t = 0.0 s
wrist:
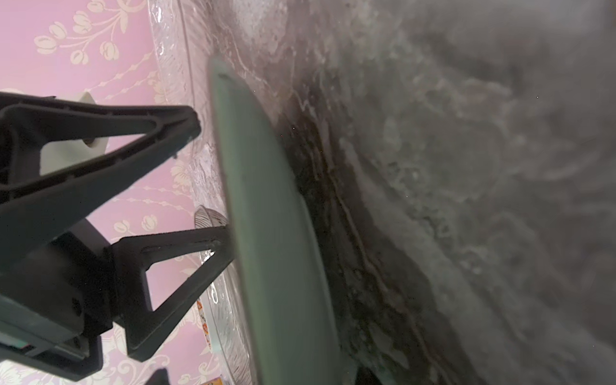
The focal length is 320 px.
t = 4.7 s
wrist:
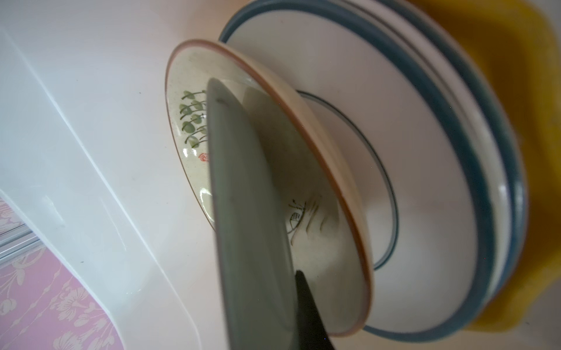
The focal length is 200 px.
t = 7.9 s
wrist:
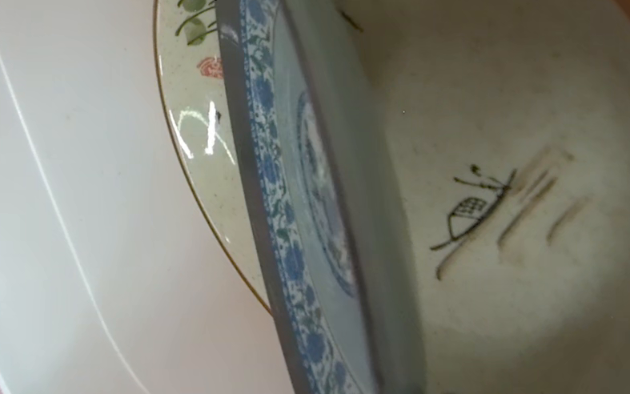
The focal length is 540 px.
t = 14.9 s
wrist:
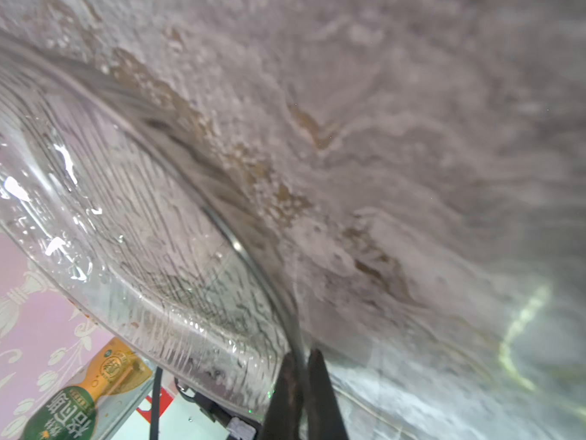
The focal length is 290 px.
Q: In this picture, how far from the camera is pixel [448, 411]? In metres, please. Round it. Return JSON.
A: {"value_m": 0.08}
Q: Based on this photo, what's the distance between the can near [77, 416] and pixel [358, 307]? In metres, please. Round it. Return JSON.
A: {"value_m": 0.35}
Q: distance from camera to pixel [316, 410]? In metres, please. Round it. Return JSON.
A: {"value_m": 0.07}
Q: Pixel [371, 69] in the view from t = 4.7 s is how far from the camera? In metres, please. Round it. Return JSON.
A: {"value_m": 0.06}
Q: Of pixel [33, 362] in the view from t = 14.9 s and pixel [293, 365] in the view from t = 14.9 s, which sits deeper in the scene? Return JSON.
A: {"value": "pixel [33, 362] in the view from t = 14.9 s"}
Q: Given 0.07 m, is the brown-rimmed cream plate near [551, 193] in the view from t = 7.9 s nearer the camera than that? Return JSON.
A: {"value": false}
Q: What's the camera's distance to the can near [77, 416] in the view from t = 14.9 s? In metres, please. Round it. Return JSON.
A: {"value_m": 0.30}
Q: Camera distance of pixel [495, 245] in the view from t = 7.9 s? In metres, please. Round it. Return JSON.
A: {"value_m": 0.17}
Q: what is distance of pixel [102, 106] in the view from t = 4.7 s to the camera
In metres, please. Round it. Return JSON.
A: {"value_m": 0.14}
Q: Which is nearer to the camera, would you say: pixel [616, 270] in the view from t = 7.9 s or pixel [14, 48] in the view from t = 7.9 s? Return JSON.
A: {"value": "pixel [616, 270] in the view from t = 7.9 s"}
